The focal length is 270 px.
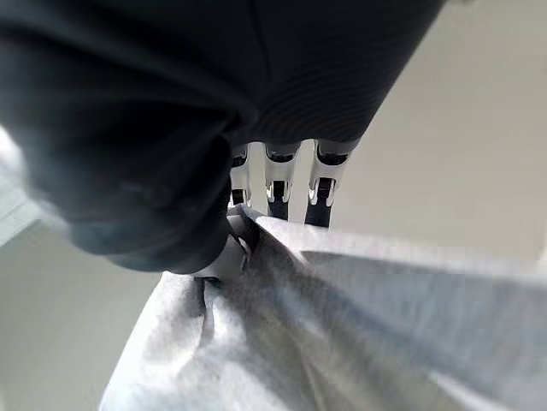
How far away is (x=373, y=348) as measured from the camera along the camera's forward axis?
11.7cm

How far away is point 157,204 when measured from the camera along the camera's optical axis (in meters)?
0.060

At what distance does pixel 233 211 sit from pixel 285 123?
50mm

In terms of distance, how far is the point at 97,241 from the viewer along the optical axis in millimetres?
66

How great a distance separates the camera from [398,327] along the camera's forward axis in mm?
127

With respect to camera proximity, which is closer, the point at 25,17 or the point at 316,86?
the point at 25,17

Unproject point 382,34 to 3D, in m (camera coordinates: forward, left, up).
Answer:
(0.054, -0.024, 0.037)

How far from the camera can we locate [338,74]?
64 mm

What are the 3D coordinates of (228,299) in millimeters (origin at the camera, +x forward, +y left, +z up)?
(104, 12, -31)

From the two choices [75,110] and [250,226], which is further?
[250,226]

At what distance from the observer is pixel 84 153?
0.164 ft

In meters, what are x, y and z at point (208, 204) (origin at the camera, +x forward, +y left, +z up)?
(0.071, 0.014, 0.004)

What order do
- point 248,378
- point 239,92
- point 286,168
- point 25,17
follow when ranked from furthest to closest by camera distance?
point 286,168 > point 248,378 > point 239,92 > point 25,17

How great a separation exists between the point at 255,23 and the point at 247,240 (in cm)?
7.9

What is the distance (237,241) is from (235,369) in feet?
0.149

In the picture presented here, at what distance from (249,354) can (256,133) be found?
0.246ft

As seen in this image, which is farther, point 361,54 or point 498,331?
point 498,331

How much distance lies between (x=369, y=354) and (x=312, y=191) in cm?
8.0

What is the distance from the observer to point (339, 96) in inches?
2.87

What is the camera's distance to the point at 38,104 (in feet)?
0.148

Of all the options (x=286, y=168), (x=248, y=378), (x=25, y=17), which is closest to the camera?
(x=25, y=17)

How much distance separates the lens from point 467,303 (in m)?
0.137

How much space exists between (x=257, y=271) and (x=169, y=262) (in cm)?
3.9
